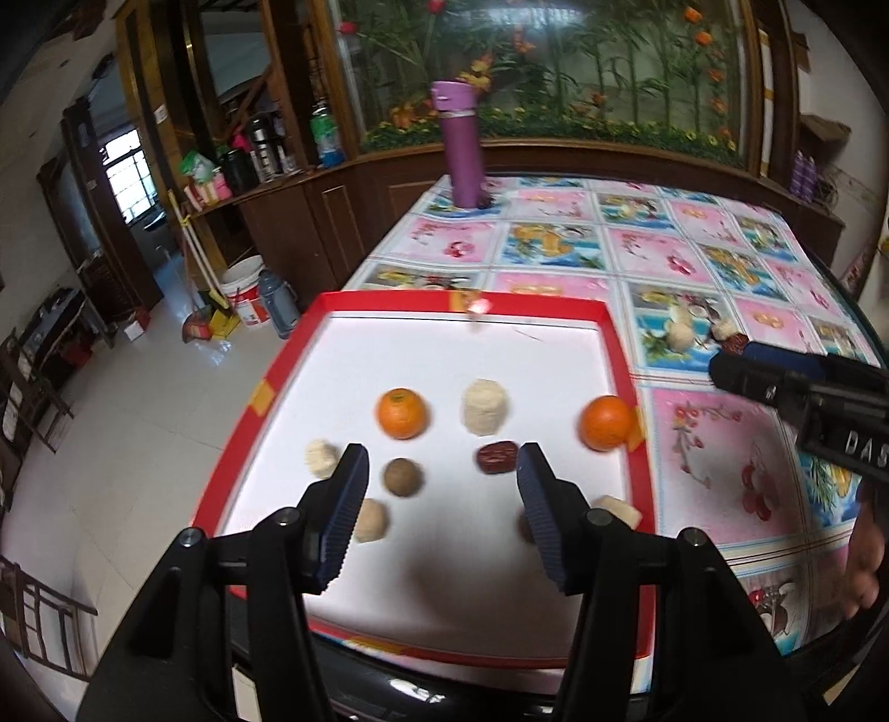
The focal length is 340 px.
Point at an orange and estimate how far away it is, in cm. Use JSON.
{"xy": [403, 417], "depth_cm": 20.2}
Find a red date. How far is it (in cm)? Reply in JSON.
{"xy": [498, 457], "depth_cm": 18.6}
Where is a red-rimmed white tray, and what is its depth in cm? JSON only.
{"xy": [452, 587], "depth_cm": 15.0}
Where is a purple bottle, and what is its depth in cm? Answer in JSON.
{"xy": [452, 96], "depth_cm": 38.8}
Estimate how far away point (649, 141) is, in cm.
93.7
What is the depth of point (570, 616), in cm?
12.9
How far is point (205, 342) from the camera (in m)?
1.762
